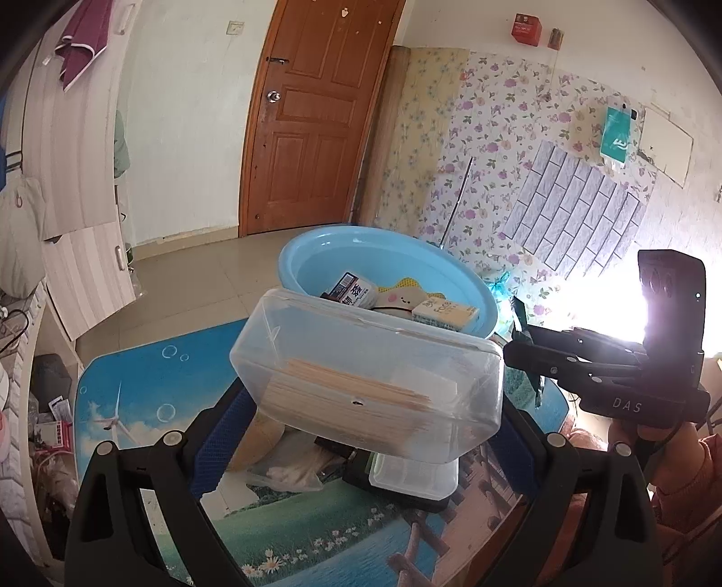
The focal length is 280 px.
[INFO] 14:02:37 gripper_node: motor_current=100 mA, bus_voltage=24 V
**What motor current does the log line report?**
The log line reports a motor current of 100 mA.

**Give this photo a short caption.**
Gripper holding a clear plastic box

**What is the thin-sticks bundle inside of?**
A clear plastic container

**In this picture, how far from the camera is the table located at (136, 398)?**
197 mm.

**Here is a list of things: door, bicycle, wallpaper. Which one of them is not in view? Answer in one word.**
Bicycle

